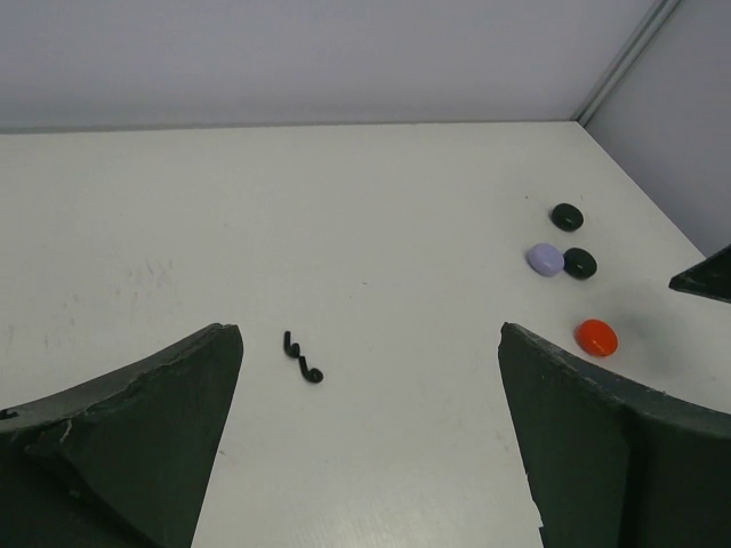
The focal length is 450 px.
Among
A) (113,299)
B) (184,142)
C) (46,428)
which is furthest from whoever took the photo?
(184,142)

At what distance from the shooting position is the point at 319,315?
18.85 inches

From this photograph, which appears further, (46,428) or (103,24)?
(103,24)

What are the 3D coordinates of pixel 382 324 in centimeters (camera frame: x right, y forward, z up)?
(1.8, 49.3, -5.1)

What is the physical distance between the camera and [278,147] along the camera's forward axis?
62.0 centimetres

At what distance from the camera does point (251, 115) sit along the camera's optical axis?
2.124 feet

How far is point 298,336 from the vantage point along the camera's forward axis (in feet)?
1.505

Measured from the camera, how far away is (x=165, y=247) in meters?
0.478

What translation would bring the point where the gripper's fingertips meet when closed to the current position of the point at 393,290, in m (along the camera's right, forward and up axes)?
(0.032, 0.376, 0.004)

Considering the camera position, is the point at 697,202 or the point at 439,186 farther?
the point at 697,202

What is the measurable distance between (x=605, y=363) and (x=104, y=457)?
0.585 metres

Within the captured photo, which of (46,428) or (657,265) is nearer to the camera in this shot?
(46,428)

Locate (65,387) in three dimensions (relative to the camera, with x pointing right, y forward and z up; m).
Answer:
(-0.253, 0.372, -0.092)

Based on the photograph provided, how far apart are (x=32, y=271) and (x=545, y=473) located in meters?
0.484

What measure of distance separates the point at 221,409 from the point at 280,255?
15.31 inches

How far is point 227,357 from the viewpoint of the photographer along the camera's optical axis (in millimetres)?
140

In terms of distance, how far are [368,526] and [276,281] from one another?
256mm

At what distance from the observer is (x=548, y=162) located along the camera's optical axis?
0.788 m

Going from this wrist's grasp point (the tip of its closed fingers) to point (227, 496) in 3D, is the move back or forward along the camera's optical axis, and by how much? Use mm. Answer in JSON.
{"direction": "forward", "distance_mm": 208}

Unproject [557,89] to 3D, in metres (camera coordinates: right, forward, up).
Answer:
(0.367, 0.849, 0.361)

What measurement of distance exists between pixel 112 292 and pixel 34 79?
0.282 metres

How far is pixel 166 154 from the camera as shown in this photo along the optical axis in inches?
21.92

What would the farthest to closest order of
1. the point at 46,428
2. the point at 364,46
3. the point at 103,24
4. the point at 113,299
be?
the point at 364,46
the point at 103,24
the point at 113,299
the point at 46,428

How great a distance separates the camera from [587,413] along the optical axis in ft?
0.286

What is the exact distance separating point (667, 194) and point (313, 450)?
2.631ft

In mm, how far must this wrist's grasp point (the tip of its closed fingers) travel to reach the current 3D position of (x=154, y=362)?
67

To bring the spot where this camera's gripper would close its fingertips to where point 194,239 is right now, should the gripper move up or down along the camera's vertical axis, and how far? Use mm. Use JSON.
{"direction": "up", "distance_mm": 61}
